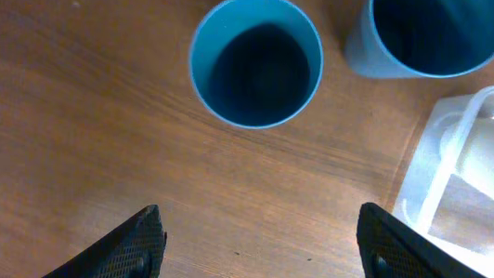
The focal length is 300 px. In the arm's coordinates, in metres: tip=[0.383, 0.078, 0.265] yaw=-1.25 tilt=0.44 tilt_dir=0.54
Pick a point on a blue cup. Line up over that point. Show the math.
Blue cup: at (255, 47)
Spot straight below the gripper: (286, 135)
Gap right in the picture ≈ -0.033 m
Gap up in the picture ≈ 0.100 m
Picture right, in the arm's axes = (cos(yaw), sin(yaw)) = (cos(-1.25), sin(-1.25)) = (0.315, -0.949)
Picture up, in the arm's axes = (-sin(yaw), cos(yaw)) = (0.949, 0.315)
Move = gap right * picture right + gap up * picture up = -0.033 * (0.315, -0.949) + 0.100 * (0.949, 0.315) = (0.085, 0.063) m
Target = tip + move = (0.383, 0.078) + (0.085, 0.063) = (0.468, 0.141) m
Length of the move = sqrt(0.085^2 + 0.063^2) = 0.106 m
Lined up already (within 0.02 m)? 0.106 >= 0.02, so no
